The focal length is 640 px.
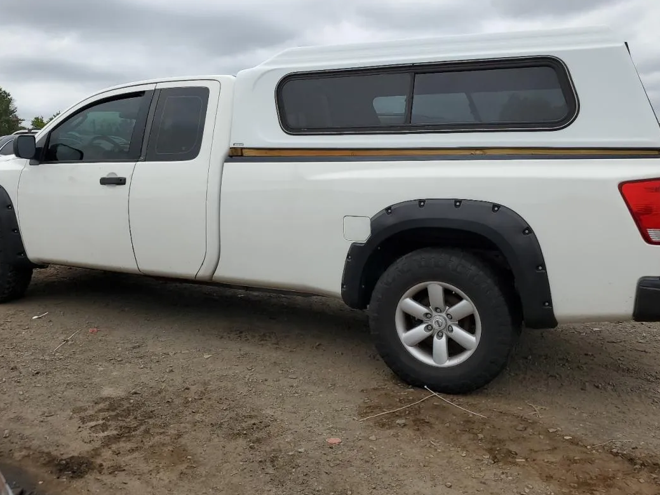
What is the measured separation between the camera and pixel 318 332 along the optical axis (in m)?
4.93

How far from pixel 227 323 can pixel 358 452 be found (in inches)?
88.7

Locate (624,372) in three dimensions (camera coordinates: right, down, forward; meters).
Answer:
(1.91, 0.81, 4.24)

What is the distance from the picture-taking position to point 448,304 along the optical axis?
369 cm

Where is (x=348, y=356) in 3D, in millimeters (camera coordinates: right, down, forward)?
(125, 747, 4410)

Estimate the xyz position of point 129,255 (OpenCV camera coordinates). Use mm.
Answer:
(-1455, 55, 4591)

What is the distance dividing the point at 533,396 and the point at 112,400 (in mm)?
2438

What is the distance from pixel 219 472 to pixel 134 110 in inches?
116

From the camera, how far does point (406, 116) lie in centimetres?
378

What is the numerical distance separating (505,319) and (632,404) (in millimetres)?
962

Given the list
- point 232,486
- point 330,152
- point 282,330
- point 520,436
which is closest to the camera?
point 232,486

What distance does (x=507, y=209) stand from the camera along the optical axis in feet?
11.2

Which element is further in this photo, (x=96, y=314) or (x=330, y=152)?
(x=96, y=314)

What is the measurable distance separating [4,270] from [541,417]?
13.9 feet

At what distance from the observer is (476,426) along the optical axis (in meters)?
3.36

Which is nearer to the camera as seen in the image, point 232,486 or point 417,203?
point 232,486

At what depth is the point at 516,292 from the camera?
367 centimetres

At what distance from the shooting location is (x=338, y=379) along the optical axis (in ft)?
13.1

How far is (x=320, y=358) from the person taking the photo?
4375 mm

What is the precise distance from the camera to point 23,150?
483cm

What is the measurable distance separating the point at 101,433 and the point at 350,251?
1.69 meters

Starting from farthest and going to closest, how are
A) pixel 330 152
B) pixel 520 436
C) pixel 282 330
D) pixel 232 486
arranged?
pixel 282 330, pixel 330 152, pixel 520 436, pixel 232 486

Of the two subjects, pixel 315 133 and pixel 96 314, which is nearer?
pixel 315 133
